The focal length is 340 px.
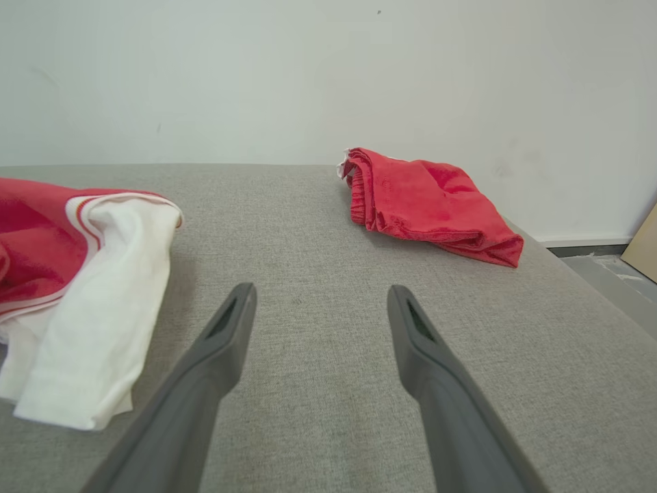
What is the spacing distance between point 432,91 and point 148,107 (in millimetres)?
503

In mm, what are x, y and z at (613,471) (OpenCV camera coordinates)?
(146, 115, 165)

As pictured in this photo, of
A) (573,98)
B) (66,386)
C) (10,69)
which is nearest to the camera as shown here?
(66,386)

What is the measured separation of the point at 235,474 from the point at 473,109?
71.9 cm

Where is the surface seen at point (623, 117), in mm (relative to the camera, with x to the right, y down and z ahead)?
(669, -293, 737)

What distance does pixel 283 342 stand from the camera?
0.651 feet

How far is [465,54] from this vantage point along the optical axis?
1.977ft

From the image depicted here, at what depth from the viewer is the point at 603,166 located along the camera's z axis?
81.0 centimetres

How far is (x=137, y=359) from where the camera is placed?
0.142 m

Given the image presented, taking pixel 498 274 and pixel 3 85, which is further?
pixel 3 85

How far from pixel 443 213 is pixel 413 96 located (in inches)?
16.51

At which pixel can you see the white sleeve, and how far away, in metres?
(93, 307), 0.142 metres

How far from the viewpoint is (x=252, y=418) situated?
0.164m

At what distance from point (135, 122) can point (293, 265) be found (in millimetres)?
476

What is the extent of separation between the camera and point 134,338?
0.145 meters

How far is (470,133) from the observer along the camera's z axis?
69.1 cm

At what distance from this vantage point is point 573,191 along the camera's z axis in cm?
83.8

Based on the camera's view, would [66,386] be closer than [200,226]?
Yes
